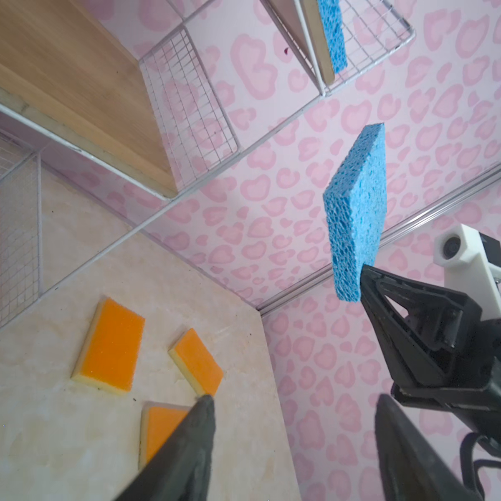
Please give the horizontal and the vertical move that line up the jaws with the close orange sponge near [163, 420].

left: 18.4 centimetres, down: 29.9 centimetres

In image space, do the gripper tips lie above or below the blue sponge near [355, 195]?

below

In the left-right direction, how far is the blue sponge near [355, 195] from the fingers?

right: 3.7 centimetres

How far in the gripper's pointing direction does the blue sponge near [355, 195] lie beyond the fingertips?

9.1 centimetres

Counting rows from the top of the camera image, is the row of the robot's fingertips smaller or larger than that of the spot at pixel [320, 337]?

larger

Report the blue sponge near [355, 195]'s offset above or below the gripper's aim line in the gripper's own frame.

up: 4.3 centimetres

